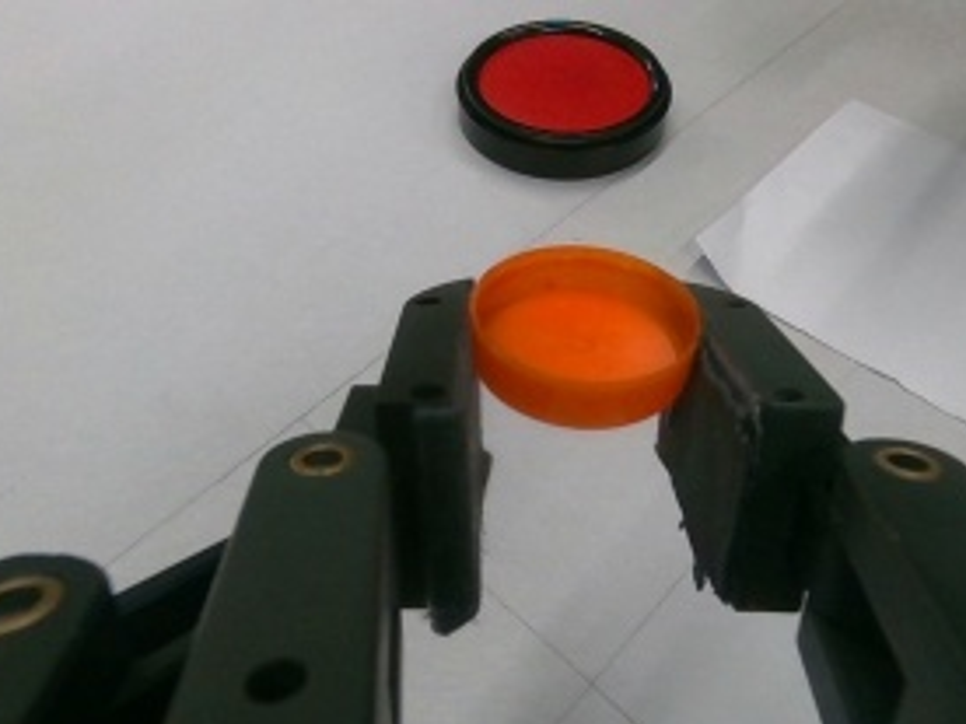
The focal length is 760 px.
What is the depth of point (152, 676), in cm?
6.5
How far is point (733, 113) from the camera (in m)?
0.256
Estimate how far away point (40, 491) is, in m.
0.171
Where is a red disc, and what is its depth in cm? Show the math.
Location: (565, 82)
Edge pixels: (481, 82), (649, 82)
Apparent span = 649 − 481 = 168 px
Physical span ≈ 5.4 cm
Distance = focal length × physical span / apparent span = 760 × 5.4 / 168 = 24.4 cm
